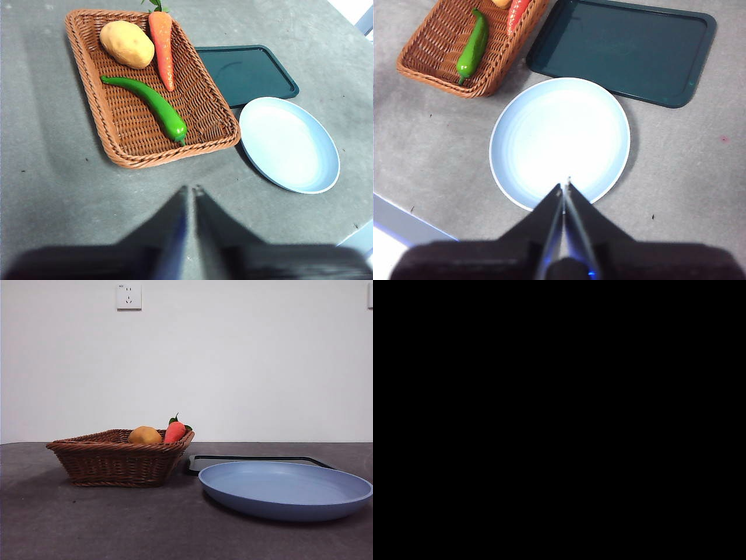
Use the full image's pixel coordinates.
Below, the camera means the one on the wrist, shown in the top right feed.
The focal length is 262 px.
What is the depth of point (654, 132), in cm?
35.6
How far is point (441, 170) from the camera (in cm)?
41.2
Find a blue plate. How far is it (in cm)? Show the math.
Location: (559, 140)
Edge pixels: (489, 151), (630, 134)
Size in the image = sqrt((630 - 489)^2 + (151 - 134)^2) = 142 px
Actual size ≈ 19.6 cm
Depth = focal length * actual size / size in the image = 262 * 19.6 / 142 = 36.2 cm
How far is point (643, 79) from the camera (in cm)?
38.5
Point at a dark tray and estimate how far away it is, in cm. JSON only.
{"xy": [623, 49], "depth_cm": 41.1}
